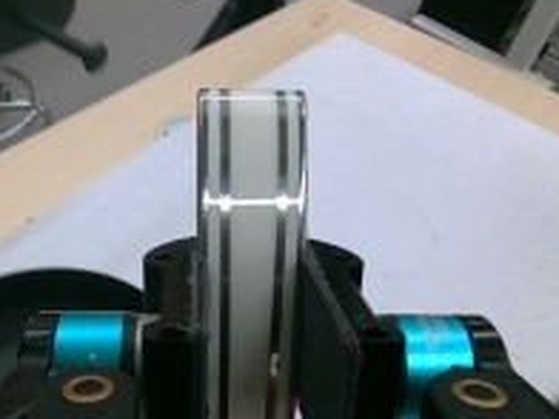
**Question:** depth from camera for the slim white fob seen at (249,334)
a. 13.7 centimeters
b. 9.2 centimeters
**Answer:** b

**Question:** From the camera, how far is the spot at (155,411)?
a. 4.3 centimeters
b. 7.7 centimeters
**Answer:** b

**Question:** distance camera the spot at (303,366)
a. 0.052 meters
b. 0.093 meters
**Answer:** b

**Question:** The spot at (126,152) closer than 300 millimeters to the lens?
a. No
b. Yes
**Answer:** a

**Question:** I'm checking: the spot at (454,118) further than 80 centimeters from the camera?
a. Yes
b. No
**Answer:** b

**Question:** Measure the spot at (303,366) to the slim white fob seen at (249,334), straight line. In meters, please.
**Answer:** 0.009 meters

